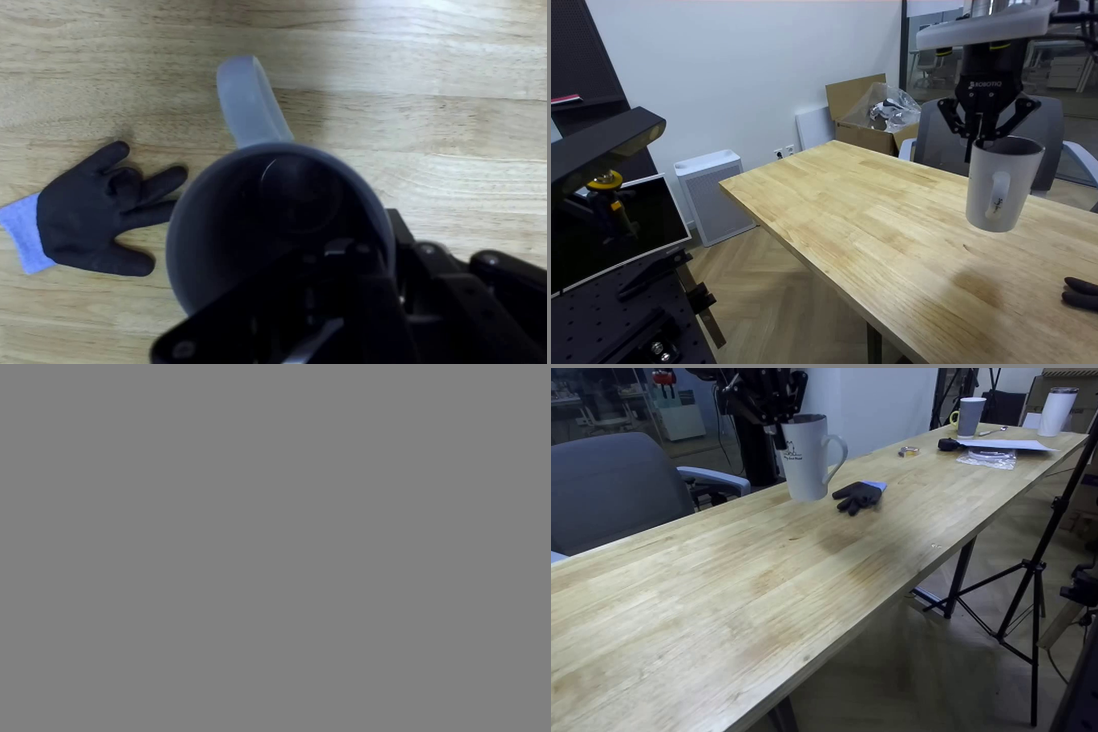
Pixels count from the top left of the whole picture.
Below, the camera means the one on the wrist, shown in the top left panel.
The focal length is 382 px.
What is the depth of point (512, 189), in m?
0.349
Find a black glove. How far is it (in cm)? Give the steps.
Position in the image: (83, 224)
Opposite edges: (45, 186), (152, 225)
Span in pixels = sqrt((152 - 45)^2 + (225 - 186)^2) = 114 px
Actual span: about 10.6 cm
Distance = focal length * actual span / span in pixels = 382 * 10.6 / 114 = 35.5 cm
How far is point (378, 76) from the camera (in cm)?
33.7
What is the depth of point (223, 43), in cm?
33.9
